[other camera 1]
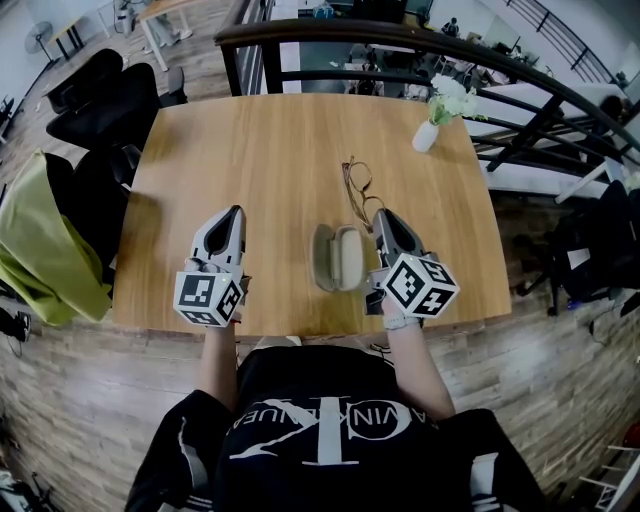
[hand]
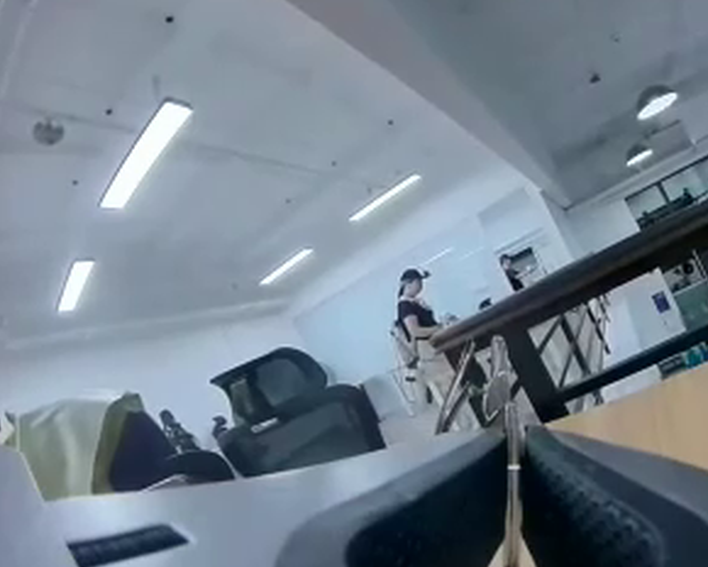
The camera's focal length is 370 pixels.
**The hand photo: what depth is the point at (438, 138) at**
525 cm

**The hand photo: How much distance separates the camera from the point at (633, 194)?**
481 cm

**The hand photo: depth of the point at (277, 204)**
562 cm

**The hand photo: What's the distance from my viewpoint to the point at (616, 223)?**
499 cm

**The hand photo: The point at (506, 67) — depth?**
352 cm

